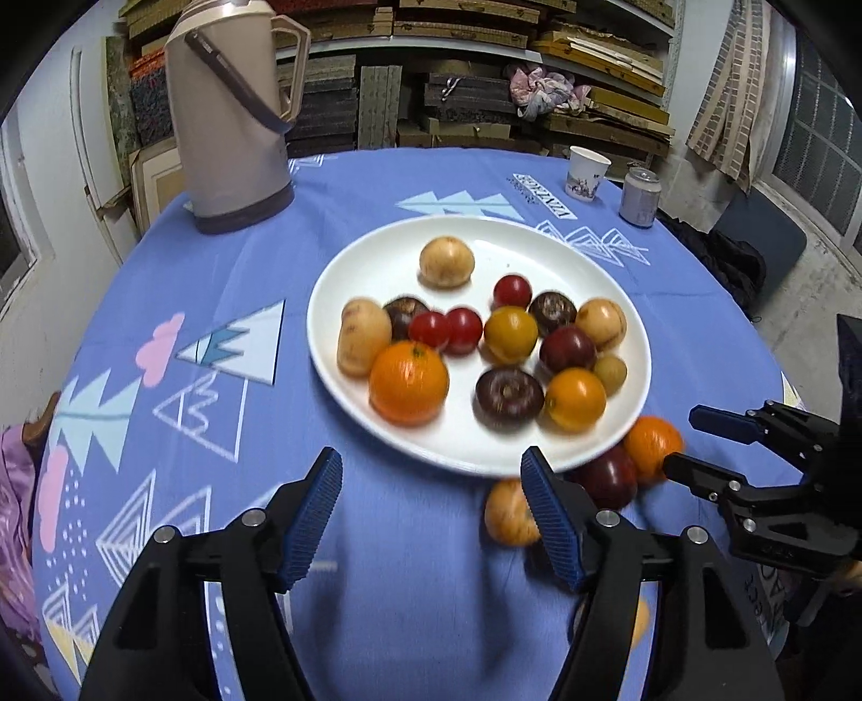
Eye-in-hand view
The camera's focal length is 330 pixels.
- In a mirror-image copy of this picture, where would the loose orange at x=651, y=445 be relative to the tall beige thermos jug: right or left?
a: right
b: left
- b
- Suppose the image were accidentally flipped left-to-right. On which side of centre would the paper cup then be, right or left?
a: left
b: right
- a
- If this scene were split into depth-ordered layers for compositing, would the layer for the paper cup sit above the layer for the red tomato at x=511, y=291?
a: no
b: yes
- a
- To slide the loose orange at x=651, y=445 horizontally in the image until it touches the tall beige thermos jug, which way does the loose orange at x=651, y=445 move, right or left?
a: right
b: left
- b
- Does a leftward nudge carry the paper cup away from the centre or toward the centre of the image?
a: away from the centre
b: toward the centre
- b
- Moving the tall beige thermos jug and the loose orange at x=651, y=445 only sideways so that one eclipses the other as seen from the camera, which gets eclipsed, the tall beige thermos jug or the loose orange at x=651, y=445?
a: the loose orange
b: the tall beige thermos jug
- b
